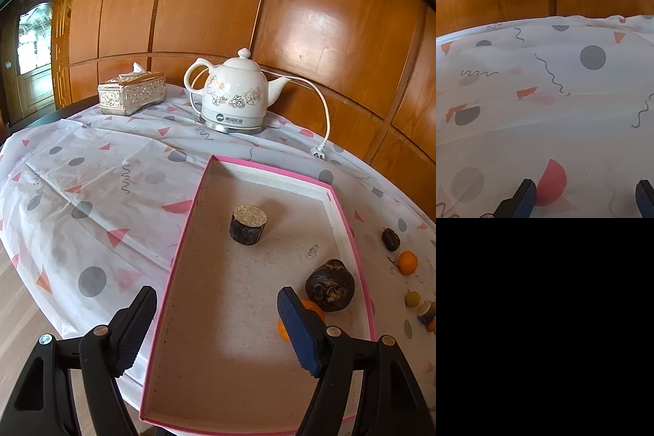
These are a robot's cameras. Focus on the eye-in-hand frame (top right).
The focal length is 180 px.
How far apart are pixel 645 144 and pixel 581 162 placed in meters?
0.058

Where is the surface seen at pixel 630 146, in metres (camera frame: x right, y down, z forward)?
(0.069, 0.030, 0.135)

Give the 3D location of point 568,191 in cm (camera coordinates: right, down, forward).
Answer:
(1.4, 5.5, 11.2)

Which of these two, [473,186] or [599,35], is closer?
[473,186]

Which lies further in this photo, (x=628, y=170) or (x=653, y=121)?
(x=653, y=121)

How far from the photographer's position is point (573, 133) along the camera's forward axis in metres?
0.151

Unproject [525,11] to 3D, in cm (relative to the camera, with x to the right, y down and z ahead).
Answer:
(-5.5, -22.0, 37.7)

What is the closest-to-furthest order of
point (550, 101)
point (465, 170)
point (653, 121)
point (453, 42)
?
point (465, 170), point (653, 121), point (550, 101), point (453, 42)

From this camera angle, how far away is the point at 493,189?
0.118m

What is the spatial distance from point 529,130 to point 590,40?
19.6 centimetres

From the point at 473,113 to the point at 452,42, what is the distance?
0.180 m

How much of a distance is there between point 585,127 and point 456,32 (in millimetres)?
383

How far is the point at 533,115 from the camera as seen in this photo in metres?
0.172

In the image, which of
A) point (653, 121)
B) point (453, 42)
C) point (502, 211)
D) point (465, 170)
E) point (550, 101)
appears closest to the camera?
point (502, 211)

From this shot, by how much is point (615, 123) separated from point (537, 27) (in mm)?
211

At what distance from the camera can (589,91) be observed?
19.5 centimetres

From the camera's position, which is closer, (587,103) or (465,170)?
(465,170)

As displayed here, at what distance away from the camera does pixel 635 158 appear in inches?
4.96

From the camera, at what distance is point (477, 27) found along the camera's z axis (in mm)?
372

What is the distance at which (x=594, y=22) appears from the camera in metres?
0.357

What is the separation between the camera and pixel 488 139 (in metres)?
0.154

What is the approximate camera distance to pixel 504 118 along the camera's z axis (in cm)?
17.3

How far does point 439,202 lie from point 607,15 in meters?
0.468
